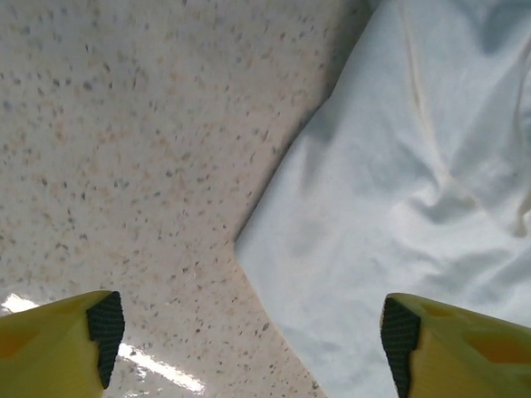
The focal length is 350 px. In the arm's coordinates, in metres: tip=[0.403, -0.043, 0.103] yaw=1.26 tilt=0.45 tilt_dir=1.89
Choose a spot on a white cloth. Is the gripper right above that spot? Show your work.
White cloth: at (402, 192)
Spot straight below the gripper: (183, 212)
Error right in the image ≈ 0.137 m
Error up in the image ≈ -0.001 m
Image right, in the arm's axes = (cos(yaw), sin(yaw)) = (cos(1.26), sin(1.26)) = (0.306, 0.952)
Image up, in the arm's axes = (-sin(yaw), cos(yaw)) = (-0.952, 0.306)
Move = error right · image right + error up · image up = 0.137 · (0.306, 0.952) + (-0.001) · (-0.952, 0.306) = (0.043, 0.130) m
Target = tip + move = (0.403, -0.043) + (0.043, 0.130) = (0.446, 0.087) m
Distance to move = √(0.043² + 0.130²) = 0.137 m
Lined up (within 0.02 m)? 0.137 ≥ 0.02, so no
